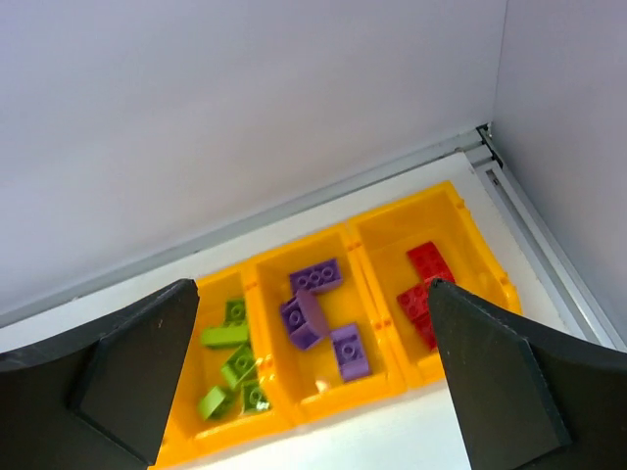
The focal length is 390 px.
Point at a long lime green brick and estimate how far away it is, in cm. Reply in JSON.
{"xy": [214, 405], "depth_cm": 41.8}
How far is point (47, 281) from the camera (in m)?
0.61
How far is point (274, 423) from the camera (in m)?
0.39
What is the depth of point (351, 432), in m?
0.40
